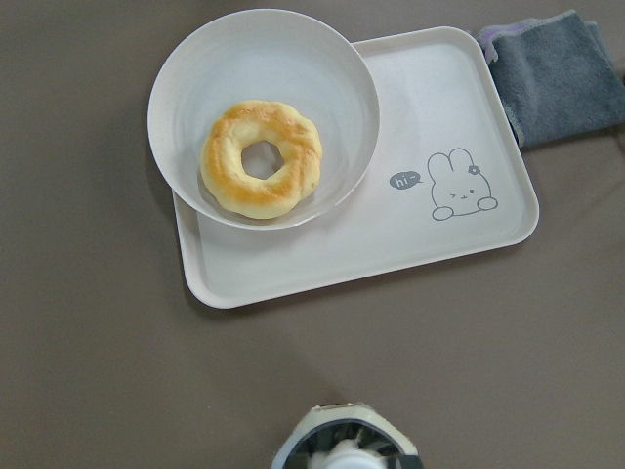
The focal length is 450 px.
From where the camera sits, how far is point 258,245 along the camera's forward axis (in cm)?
38.8

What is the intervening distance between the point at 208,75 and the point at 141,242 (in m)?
0.163

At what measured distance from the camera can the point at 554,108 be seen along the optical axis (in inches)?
16.25

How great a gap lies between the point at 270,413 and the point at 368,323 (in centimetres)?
10.6

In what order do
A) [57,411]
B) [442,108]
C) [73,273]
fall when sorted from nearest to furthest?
[57,411] < [73,273] < [442,108]

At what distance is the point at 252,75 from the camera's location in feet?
1.371

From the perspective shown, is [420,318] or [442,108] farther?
[442,108]

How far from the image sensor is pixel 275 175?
37.5 cm

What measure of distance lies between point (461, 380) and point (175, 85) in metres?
0.349

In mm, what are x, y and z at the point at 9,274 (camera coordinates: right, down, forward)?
(-258, 35, 381)

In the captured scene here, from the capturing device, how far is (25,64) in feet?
1.420

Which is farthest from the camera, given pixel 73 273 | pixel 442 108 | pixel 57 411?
pixel 442 108

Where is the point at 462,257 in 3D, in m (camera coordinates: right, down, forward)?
(0.128, 0.021, 0.389)

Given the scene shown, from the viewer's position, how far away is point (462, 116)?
421mm

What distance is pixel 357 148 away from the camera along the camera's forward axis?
0.401 metres

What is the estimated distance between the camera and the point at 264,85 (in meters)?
0.417

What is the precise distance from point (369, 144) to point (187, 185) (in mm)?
162

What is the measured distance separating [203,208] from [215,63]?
14.0 centimetres

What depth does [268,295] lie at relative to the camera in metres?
0.371

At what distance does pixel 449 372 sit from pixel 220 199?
9.23 inches

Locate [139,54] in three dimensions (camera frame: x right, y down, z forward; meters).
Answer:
(-0.169, -0.173, 0.437)

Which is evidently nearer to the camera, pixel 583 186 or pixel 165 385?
pixel 165 385

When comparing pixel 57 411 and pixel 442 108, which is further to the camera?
pixel 442 108
